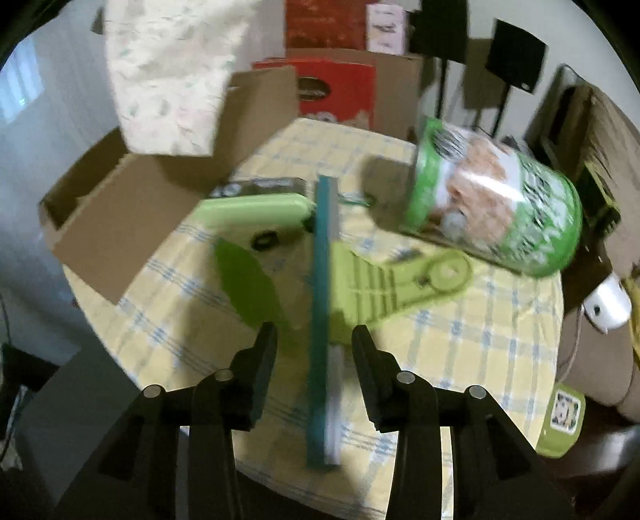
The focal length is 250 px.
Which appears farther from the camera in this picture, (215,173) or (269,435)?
(215,173)

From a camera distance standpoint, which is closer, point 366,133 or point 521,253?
point 521,253

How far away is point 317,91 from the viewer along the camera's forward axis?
1.660 ft

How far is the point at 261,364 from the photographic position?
83 millimetres

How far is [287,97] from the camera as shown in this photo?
0.958ft

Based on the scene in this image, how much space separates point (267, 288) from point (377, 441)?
0.428ft

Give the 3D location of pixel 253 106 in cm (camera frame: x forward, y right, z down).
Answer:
(24.4, -7.2, -19.1)

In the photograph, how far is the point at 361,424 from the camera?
124mm

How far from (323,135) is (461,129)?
0.215 meters

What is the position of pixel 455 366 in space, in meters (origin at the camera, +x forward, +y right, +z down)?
(0.138, 0.097, 0.069)

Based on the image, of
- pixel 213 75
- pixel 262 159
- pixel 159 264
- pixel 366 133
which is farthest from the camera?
pixel 366 133

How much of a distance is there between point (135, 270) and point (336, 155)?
0.254 metres

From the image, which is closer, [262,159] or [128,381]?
[128,381]

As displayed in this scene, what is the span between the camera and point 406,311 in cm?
15.9

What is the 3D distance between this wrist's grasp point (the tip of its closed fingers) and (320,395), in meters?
0.038

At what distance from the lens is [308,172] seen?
25.9cm

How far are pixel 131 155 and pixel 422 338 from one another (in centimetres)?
26.2

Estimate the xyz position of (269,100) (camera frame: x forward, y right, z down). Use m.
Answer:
(0.262, -0.057, -0.213)

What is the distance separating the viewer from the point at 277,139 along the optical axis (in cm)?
30.6

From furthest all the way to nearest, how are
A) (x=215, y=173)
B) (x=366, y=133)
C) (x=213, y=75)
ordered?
(x=366, y=133) > (x=215, y=173) > (x=213, y=75)

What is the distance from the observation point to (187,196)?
0.219 metres

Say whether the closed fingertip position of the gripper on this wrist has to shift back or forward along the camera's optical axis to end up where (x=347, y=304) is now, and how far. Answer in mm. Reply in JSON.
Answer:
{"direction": "forward", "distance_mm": 32}

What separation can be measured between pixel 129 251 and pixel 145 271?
0.087ft

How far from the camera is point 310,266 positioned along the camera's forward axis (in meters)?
0.188

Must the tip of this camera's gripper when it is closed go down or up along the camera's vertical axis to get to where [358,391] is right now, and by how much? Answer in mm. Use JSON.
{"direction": "down", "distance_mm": 41}

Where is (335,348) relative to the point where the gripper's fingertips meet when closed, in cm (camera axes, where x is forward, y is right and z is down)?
(1.5, 1.3, 1.4)

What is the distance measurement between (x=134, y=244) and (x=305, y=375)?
0.181m
